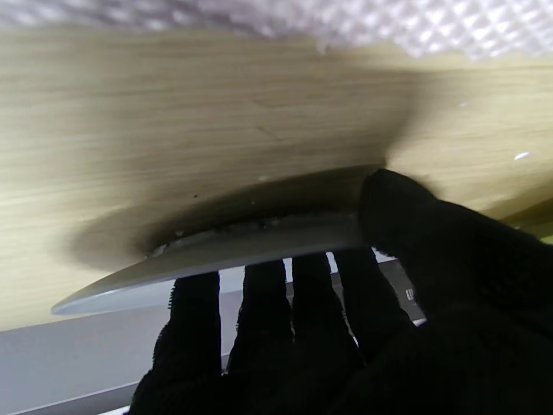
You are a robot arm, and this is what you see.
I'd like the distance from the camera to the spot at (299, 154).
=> 9.5 centimetres
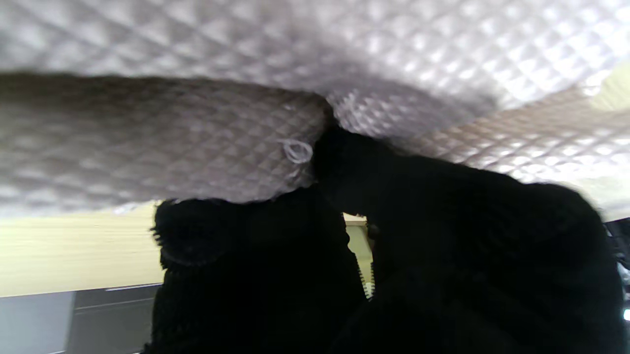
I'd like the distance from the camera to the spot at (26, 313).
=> 42.0 centimetres
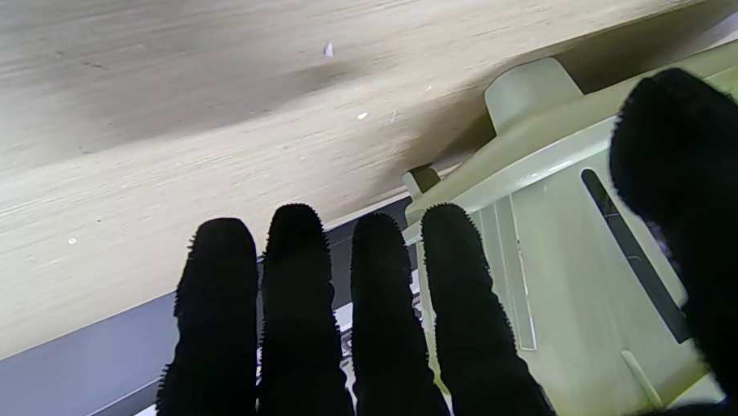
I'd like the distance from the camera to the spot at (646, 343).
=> 21.5 centimetres
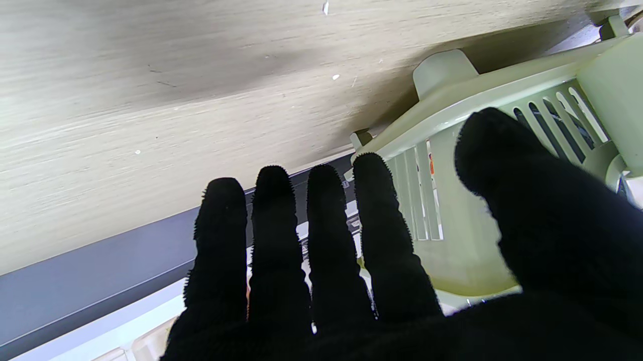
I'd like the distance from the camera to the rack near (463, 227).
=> 22.5 centimetres
